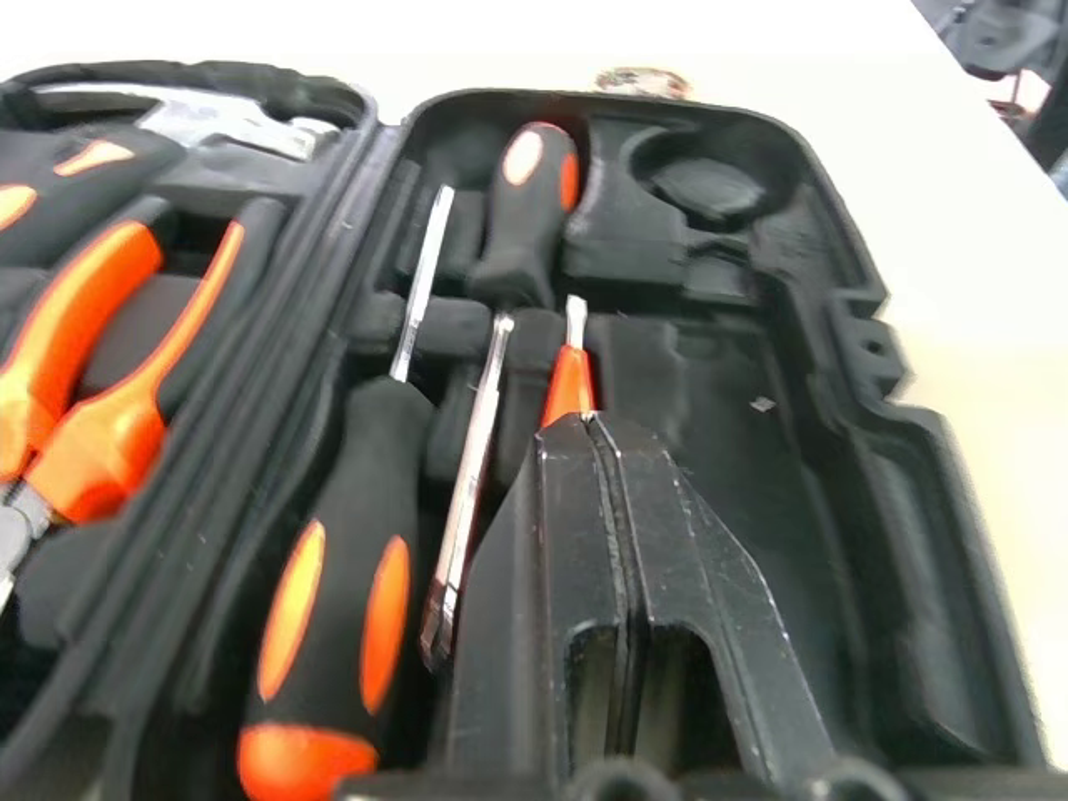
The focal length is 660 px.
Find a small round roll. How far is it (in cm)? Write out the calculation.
Pixel: (643, 79)
Edges: (596, 77), (690, 85)
Size in pixels = √((690 − 596)² + (85 − 77)²) = 94 px
Real size ≈ 4.2 cm
Distance from the camera = focal length × real size / size in pixels = 660 × 4.2 / 94 = 29.5 cm
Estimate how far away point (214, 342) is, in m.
0.15
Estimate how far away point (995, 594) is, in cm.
11.7
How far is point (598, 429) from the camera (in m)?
0.08
